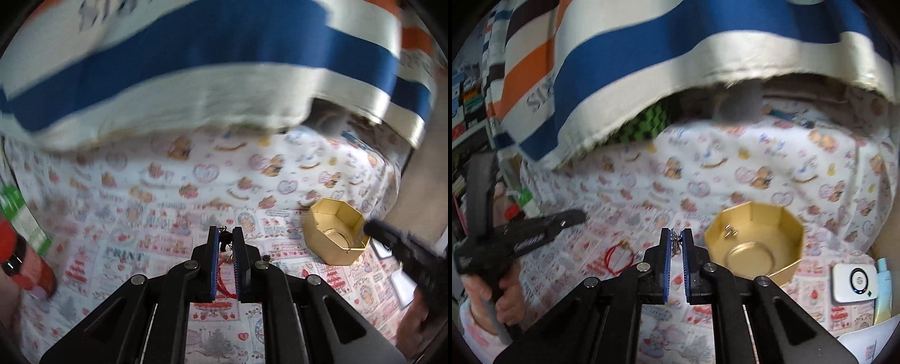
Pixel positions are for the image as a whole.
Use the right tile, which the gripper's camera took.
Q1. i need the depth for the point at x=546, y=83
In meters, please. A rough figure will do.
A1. 0.20 meters

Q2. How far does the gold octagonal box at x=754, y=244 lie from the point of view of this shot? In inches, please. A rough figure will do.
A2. 8 inches

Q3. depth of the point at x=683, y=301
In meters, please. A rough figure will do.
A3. 0.16 meters

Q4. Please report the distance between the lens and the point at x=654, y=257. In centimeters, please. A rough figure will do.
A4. 9 centimeters

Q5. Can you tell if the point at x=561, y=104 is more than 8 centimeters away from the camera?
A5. Yep

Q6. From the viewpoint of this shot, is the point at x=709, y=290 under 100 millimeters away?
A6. Yep

